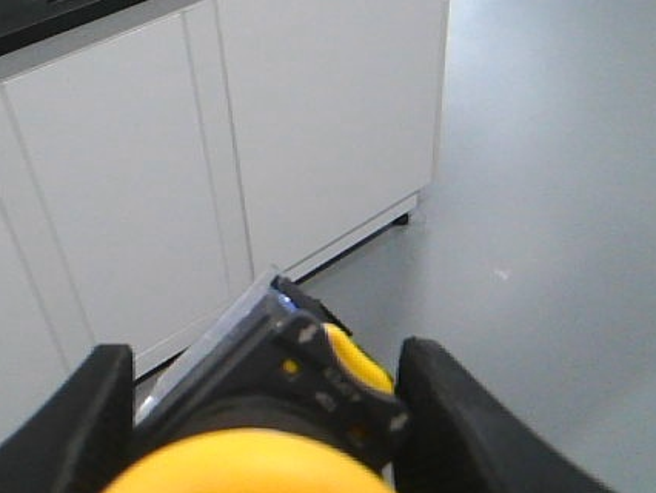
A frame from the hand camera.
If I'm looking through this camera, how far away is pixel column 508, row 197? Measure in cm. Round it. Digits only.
183
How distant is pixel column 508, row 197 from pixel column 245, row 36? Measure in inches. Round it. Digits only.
35
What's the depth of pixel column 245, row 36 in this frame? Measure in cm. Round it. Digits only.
115
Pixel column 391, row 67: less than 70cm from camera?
No
